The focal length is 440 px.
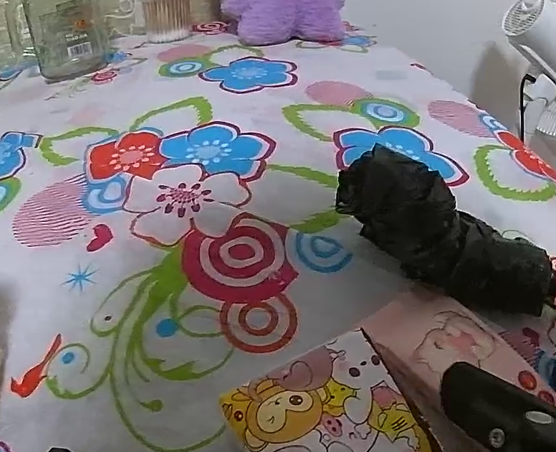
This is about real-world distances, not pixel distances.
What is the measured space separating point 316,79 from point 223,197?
185 mm

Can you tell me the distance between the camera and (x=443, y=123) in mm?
309

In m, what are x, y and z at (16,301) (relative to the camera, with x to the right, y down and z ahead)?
(-0.120, 0.029, 0.175)

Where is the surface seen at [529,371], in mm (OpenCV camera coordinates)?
(94, 48, 138)

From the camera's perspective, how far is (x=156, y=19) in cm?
46.4

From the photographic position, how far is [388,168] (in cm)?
16.4

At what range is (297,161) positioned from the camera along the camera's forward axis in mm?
255

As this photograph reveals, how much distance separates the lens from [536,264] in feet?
0.510

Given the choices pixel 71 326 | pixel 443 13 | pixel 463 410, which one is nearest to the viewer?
pixel 463 410

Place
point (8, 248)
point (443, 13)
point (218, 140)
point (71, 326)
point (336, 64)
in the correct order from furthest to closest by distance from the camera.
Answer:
point (443, 13), point (336, 64), point (218, 140), point (8, 248), point (71, 326)

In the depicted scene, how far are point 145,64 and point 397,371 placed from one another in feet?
1.271

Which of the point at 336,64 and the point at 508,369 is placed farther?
the point at 336,64

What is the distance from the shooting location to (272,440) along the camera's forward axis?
109mm

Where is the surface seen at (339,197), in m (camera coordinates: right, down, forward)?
(0.026, -0.012, 0.182)

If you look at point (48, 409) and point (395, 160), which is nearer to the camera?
point (48, 409)

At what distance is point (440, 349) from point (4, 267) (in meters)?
0.204

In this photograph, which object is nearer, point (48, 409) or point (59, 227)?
point (48, 409)

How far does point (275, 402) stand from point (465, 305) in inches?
3.81

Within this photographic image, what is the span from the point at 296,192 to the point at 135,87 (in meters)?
0.215

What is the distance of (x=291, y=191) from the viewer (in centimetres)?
23.2

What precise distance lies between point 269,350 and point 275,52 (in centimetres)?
34.9

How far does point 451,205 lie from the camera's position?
163 millimetres

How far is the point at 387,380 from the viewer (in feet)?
0.397
